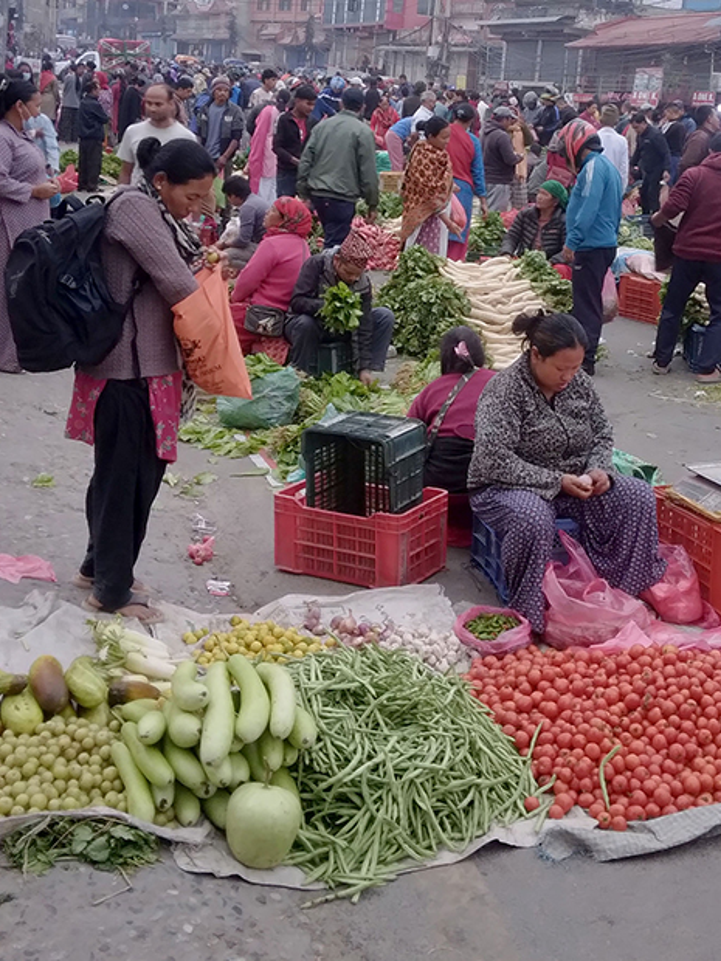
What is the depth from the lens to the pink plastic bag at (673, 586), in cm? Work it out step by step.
Opposite edges: (672, 544), (672, 623)
Real size across the line of sight ~ 34.4 cm
Size in the image = 623 - 544 = 79 px
Focal length ~ 1260 px
Distance from the camera = focal length * real size / size in the image = 1260 * 34.4 / 79 = 548.7 cm
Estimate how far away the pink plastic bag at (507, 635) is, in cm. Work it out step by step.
Opposite edges: (453, 630), (531, 630)
Real size across the line of sight ~ 31.1 cm
Size in the image = 531 - 453 = 78 px
Distance from the camera = focal length * real size / size in the image = 1260 * 31.1 / 78 = 502.4 cm
